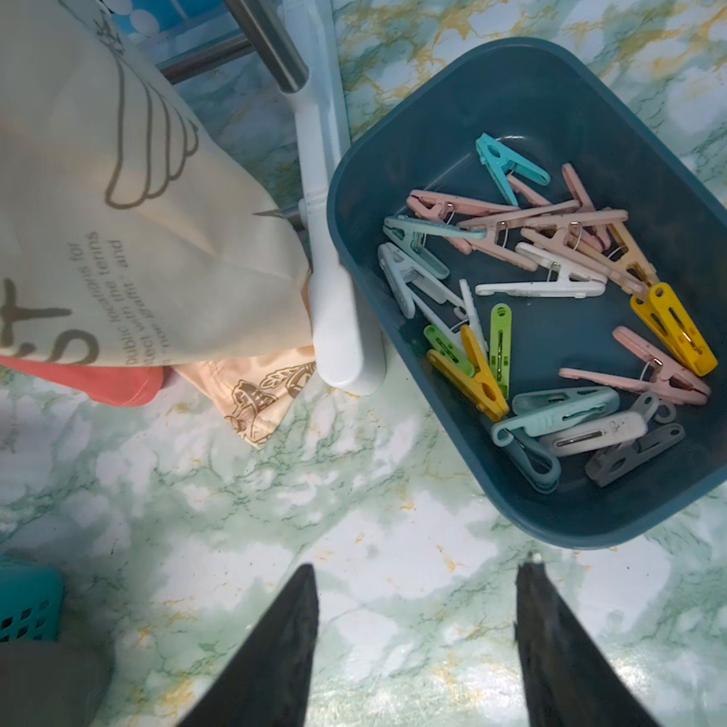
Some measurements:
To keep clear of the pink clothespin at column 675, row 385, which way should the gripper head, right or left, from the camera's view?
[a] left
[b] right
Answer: a
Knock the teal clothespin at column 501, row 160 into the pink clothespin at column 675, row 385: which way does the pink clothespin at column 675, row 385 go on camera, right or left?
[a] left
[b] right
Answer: b
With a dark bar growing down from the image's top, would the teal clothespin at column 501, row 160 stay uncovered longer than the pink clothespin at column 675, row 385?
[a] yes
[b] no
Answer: b
